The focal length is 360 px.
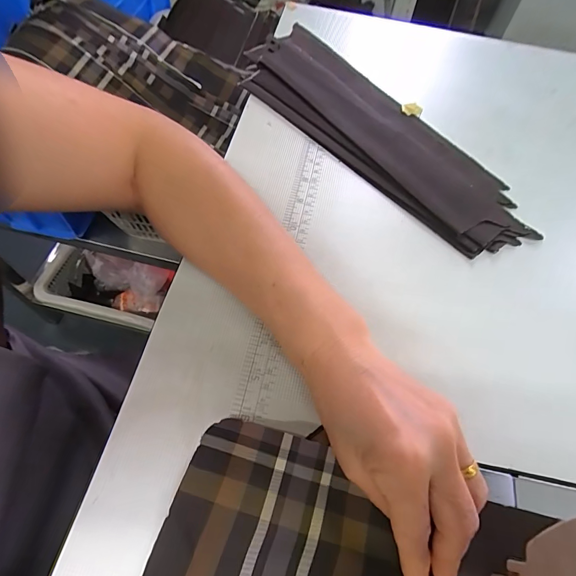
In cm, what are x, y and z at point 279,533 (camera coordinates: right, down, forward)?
(-0.4, 13.3, 19.3)

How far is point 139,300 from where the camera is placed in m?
0.860

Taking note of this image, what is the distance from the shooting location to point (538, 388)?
9.87 inches

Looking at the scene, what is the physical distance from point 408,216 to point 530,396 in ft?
0.531

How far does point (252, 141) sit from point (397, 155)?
142 millimetres

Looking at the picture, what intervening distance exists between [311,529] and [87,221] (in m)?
0.523

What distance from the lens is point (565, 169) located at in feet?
1.230

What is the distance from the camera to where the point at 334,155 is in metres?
0.342

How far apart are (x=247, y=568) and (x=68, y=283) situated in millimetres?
910

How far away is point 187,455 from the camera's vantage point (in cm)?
21.0

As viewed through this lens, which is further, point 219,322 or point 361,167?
point 361,167

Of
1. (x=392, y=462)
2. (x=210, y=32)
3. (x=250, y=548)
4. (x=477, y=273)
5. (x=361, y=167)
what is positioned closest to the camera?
(x=392, y=462)

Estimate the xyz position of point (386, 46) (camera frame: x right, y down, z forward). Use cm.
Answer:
(13.8, -33.7, 52.1)

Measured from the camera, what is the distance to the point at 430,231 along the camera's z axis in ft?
0.982

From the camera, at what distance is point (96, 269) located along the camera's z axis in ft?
2.934

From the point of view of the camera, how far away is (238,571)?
0.610 feet

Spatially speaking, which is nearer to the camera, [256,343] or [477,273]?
[256,343]

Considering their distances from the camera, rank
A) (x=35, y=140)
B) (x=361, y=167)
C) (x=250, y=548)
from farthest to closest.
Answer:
1. (x=361, y=167)
2. (x=35, y=140)
3. (x=250, y=548)

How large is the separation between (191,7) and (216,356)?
728 millimetres

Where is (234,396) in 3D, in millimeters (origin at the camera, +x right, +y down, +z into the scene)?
(-34, 69, 230)

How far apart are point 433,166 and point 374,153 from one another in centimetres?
5.5

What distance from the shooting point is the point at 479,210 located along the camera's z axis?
1.030 feet

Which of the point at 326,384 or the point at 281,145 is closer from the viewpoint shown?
the point at 326,384
